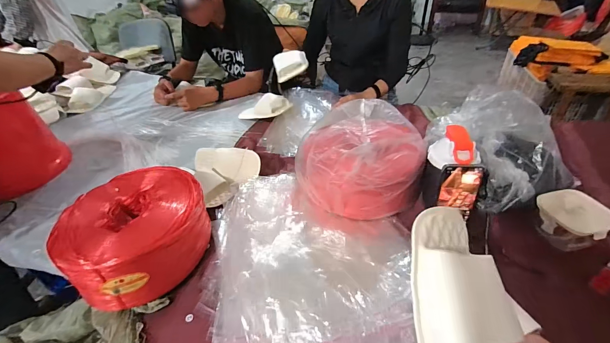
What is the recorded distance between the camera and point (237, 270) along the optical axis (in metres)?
0.545

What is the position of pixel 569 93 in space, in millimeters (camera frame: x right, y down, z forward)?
(1813, -531, 2025)

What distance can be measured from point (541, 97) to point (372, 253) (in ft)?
7.515

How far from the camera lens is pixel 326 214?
675 mm

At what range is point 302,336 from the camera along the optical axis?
0.485 meters

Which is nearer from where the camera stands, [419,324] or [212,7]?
[419,324]

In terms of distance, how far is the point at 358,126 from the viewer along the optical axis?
729mm

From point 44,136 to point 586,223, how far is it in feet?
4.633

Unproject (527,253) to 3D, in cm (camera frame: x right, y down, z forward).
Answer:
(44.8, 16.6, 59.5)

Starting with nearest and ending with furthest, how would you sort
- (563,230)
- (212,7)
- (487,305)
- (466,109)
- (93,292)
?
(487,305) < (93,292) < (563,230) < (466,109) < (212,7)

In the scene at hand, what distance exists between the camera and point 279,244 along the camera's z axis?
1.967ft

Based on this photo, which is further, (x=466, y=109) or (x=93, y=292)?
(x=466, y=109)

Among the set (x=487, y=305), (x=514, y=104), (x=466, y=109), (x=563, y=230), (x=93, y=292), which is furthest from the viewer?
(x=466, y=109)

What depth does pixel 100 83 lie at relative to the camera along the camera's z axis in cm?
145.0

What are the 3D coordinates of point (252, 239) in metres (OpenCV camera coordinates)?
(-0.106, 0.138, 0.599)

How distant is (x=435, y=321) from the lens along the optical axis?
27.1 cm

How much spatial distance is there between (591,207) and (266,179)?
713 mm

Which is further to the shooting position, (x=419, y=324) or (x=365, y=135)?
(x=365, y=135)

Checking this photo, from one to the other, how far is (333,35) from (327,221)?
997 millimetres

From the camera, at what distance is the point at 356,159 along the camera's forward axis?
0.596 metres

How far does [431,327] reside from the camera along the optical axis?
0.886 feet

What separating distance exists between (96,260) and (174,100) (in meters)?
0.888

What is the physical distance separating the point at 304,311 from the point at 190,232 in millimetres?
267
